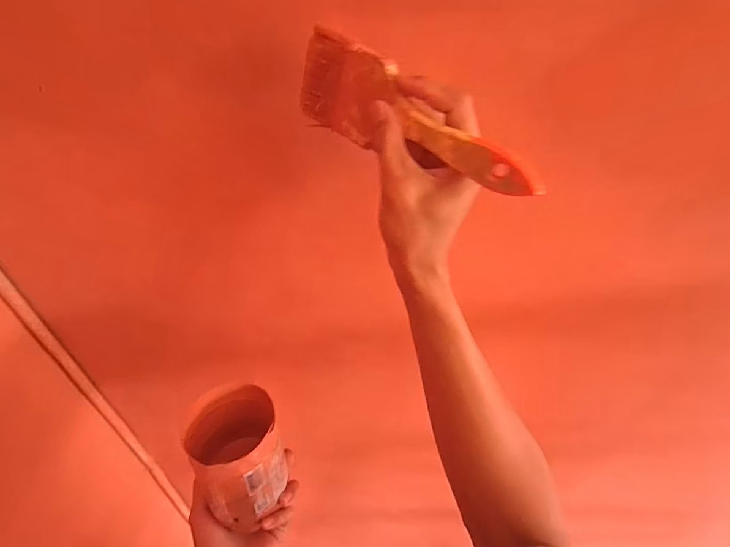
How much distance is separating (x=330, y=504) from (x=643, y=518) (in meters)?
0.946

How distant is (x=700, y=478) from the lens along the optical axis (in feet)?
3.210

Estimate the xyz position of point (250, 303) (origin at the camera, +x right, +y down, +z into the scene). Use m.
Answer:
(-0.161, 0.043, 0.555)

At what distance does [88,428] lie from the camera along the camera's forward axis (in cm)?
70.2

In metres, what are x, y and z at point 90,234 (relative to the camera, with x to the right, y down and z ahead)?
(-0.356, -0.051, 0.512)

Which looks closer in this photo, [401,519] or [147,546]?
[147,546]

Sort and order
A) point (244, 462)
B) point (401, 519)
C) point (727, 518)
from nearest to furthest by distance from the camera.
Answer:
point (244, 462) < point (727, 518) < point (401, 519)

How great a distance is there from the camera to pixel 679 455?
1.029 metres

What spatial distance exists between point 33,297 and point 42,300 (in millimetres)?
11

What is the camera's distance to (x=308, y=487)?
1.360m

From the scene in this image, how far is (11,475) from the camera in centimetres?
59.8

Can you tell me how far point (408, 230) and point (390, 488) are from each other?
1356mm

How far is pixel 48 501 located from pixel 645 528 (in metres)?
1.435

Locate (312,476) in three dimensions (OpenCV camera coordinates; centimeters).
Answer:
(-18.1, 70.4, 136.6)

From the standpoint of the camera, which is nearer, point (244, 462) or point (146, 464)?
point (244, 462)

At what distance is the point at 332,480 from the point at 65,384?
3.203 feet

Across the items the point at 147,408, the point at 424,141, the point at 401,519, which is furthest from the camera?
the point at 401,519

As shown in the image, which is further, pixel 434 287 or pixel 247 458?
pixel 247 458

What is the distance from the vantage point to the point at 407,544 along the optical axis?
129.8cm

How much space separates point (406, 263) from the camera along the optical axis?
0.918 feet

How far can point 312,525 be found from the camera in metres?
1.334

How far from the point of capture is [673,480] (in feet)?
3.414

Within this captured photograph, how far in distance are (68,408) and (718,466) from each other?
1.390m
